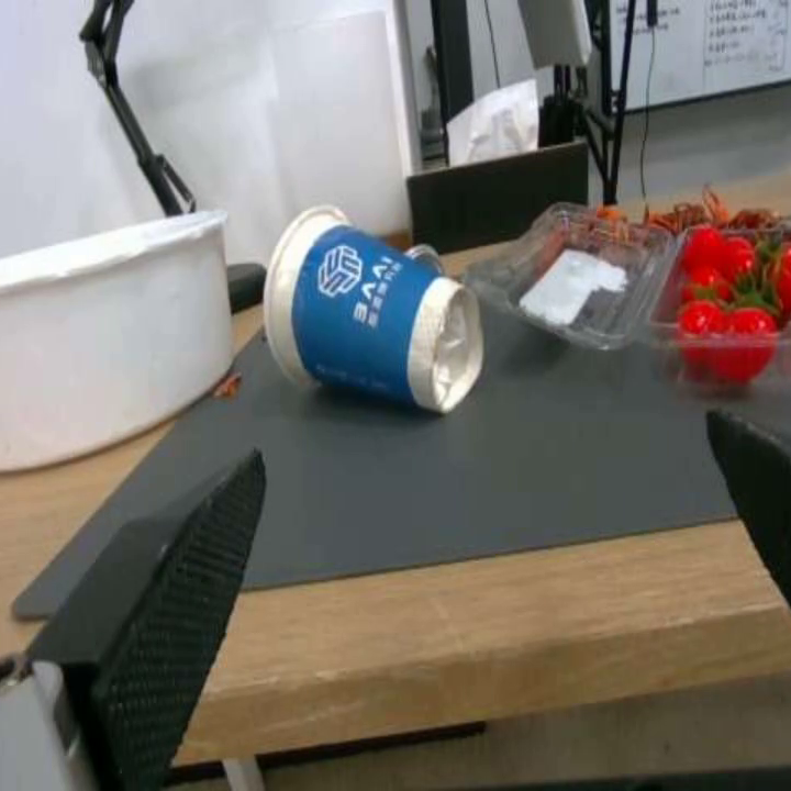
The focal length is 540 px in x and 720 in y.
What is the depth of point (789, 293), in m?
0.314
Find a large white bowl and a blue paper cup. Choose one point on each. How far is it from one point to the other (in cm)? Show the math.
Large white bowl: pixel (59, 349), depth ~ 31.4 cm
Blue paper cup: pixel (363, 316), depth ~ 29.7 cm
Gap across the image ~ 18.3 cm
Depth gap = 31.4 - 29.7 = 1.7 cm
Total distance = sqrt(gap across the image**2 + depth gap**2) = sqrt(18.3**2 + 1.7**2) = 18.4 cm
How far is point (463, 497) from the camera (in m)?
0.238
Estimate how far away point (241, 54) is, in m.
0.715
